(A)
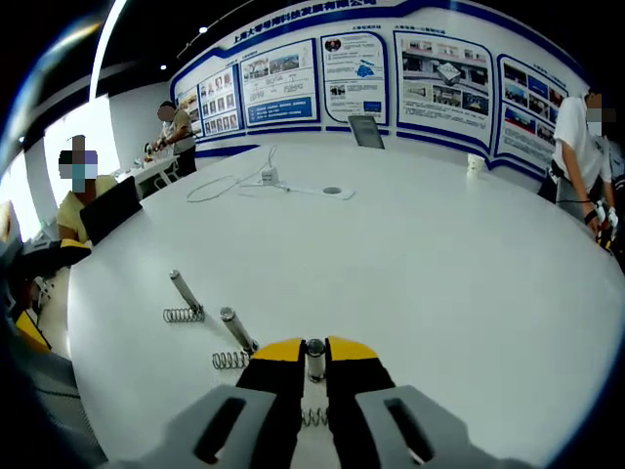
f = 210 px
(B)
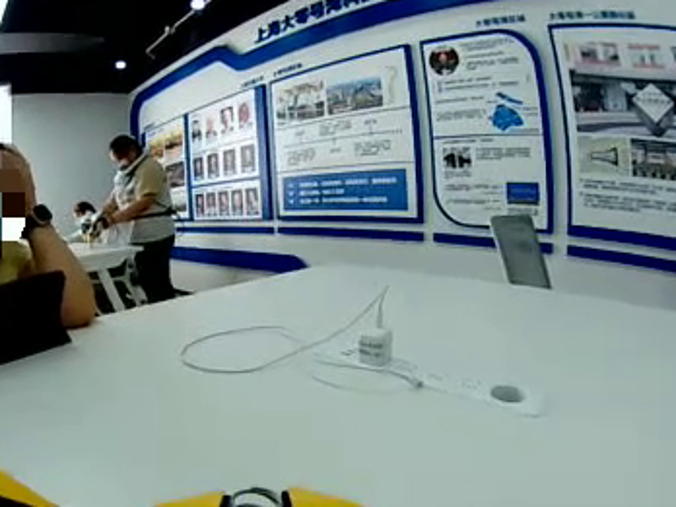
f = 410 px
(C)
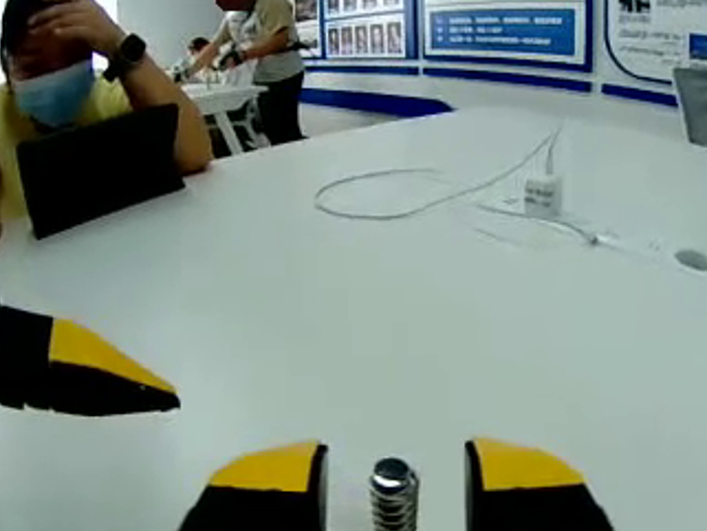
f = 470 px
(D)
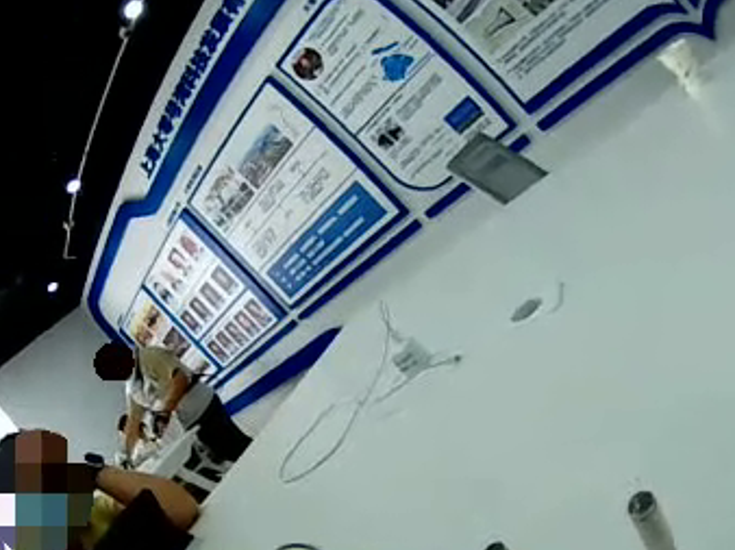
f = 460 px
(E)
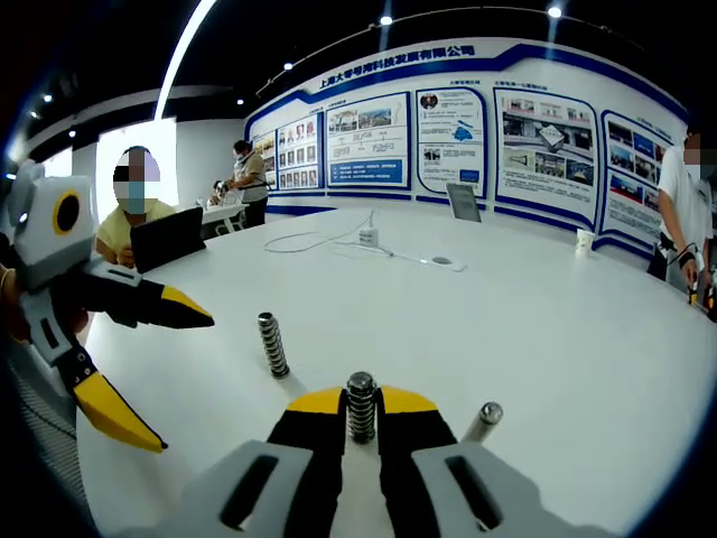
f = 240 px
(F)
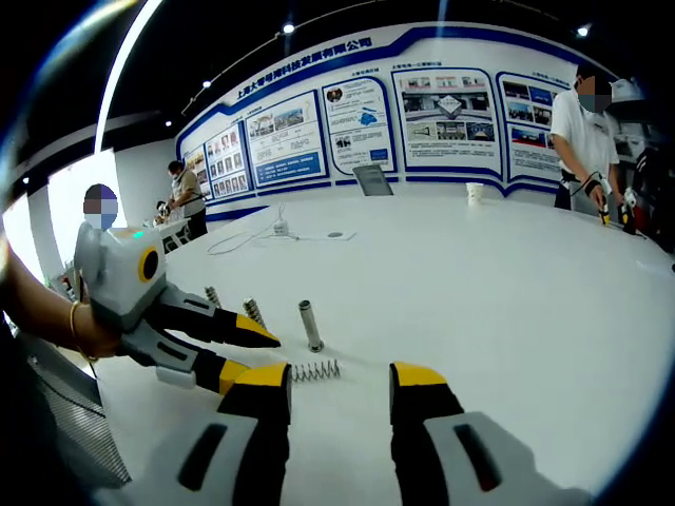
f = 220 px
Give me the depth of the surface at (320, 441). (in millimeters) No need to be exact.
124 millimeters
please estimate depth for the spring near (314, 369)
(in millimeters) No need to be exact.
190 millimeters
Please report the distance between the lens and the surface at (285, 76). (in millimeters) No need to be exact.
1934 millimeters
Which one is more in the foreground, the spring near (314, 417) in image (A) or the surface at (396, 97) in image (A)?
the spring near (314, 417) in image (A)
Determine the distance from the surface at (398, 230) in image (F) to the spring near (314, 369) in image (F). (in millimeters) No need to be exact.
425 millimeters
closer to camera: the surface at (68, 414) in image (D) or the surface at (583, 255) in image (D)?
the surface at (583, 255) in image (D)
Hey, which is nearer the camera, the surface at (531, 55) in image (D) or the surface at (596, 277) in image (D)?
the surface at (596, 277) in image (D)
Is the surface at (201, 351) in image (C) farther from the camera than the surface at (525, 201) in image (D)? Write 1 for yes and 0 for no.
0
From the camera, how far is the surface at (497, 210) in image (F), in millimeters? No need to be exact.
645 millimeters
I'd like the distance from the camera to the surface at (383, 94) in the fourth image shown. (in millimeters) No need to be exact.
2178 millimeters
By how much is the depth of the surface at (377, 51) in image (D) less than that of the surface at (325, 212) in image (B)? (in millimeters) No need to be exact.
729 millimeters
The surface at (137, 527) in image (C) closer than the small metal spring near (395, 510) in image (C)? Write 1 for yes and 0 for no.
0
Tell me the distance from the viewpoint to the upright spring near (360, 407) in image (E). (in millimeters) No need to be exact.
108 millimeters
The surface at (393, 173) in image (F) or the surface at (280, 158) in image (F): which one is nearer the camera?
the surface at (393, 173) in image (F)
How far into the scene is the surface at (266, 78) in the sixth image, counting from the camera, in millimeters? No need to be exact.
2020 millimeters
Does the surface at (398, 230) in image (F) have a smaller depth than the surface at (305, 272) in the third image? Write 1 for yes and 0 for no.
0
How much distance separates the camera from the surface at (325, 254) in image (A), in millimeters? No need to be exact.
269 millimeters
